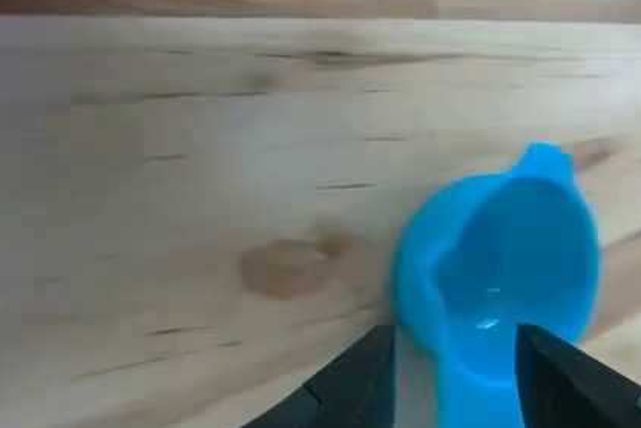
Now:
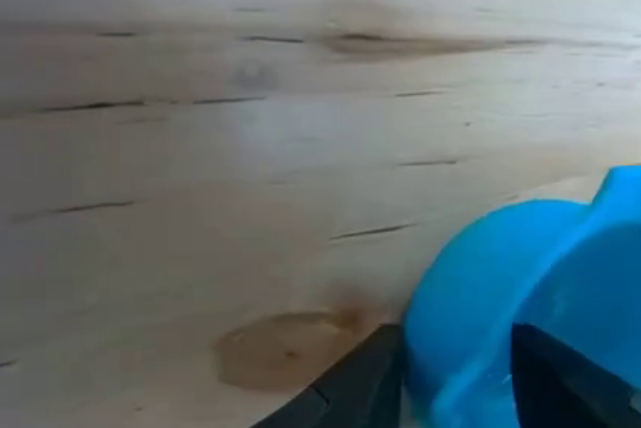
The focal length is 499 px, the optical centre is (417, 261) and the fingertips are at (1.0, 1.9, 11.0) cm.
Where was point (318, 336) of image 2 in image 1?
[311, 259]
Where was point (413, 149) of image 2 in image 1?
[373, 129]
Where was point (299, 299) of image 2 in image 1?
[294, 231]
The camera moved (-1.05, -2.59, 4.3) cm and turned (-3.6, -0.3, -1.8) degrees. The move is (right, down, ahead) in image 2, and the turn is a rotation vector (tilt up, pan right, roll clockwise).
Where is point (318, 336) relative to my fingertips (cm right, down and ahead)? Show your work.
Match in image 1: (311, 259)
Lens distortion: small
Corrected for the turn = (311, 259) rotated by (3.6, 0.3, 1.8) degrees = (314, 224)
Disparity in y = 224 - 336 = -112 px
Pixels from centre = 224 - 261 = -37 px
Depth = (focal length · move down - pixels from centre · move ahead) / disparity = (499 · (-2.59) - (-37) · 4.3) / (-112) = (-1292.41 - (-159.1)) / (-112) = -1133.31 / (-112) = 10.1 cm
Right of the camera = (x - centre x) · depth / focal length = (318 - 417) · 10.1 / 499 = -2.0 cm
Down from the camera = (y - centre y) · depth / focal length = (336 - 261) · 10.1 / 499 = 1.5 cm
From the fingertips = (right, down, depth) - fingertips = (-2.0, 1.5, 10.1) - (1.0, 1.9, 11.0) = (-3.0, -0.4, -0.9) cm
Between the fingers? maybe
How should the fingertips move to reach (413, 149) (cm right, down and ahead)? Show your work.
Match in image 1: (373, 129)
Lens distortion: small
Corrected for the turn = (373, 129) rotated by (3.6, 0.3, 1.8) degrees = (380, 94)
Disparity in y = 94 - 149 = -55 px
Pixels from centre = 94 - 261 = -167 px
Depth = (focal length · move down - pixels from centre · move ahead) / disparity = (499 · (-2.59) - (-167) · 4.3) / (-55) = (-1292.41 - (-718.1)) / (-55) = -574.31 / (-55) = 10.4 cm
Right of the camera = (x - centre x) · depth / focal length = (413 - 417) · 10.4 / 499 = -0.1 cm
Down from the camera = (y - centre y) · depth / focal length = (149 - 261) · 10.4 / 499 = -2.3 cm
From the fingertips = (right, down, depth) - fingertips = (-0.1, -2.3, 10.4) - (1.0, 1.9, 11.0) = (-1.1, -4.2, -0.6) cm
Between the fingers? no
